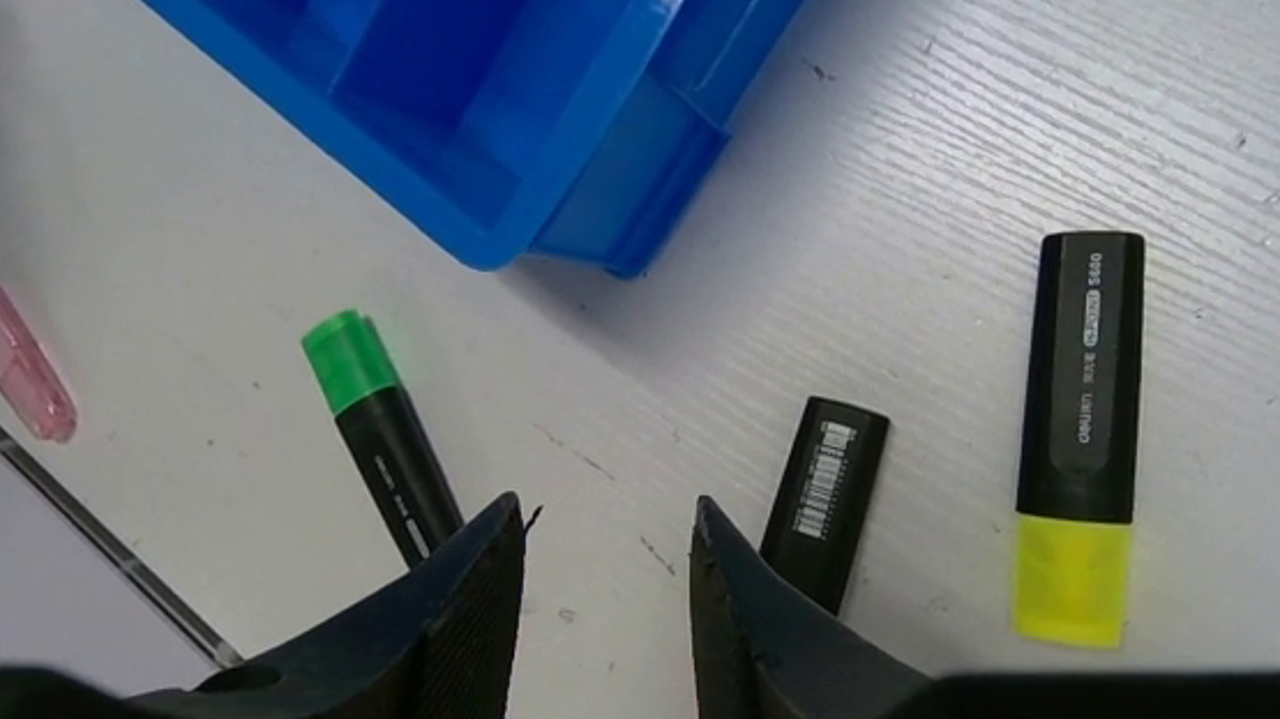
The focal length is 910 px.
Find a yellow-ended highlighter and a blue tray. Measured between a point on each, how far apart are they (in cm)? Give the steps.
Yellow-ended highlighter: at (1075, 480), depth ≈ 22.5 cm
Blue tray: at (522, 33), depth ≈ 29.2 cm
Difference across the image ≈ 20.4 cm
Depth difference = 29.2 - 22.5 = 6.7 cm
Total distance = √(difference across the image² + depth difference²) = √(20.4² + 6.7²) = 21.5 cm
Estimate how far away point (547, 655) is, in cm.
30.7
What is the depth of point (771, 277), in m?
0.269
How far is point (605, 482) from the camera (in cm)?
29.4
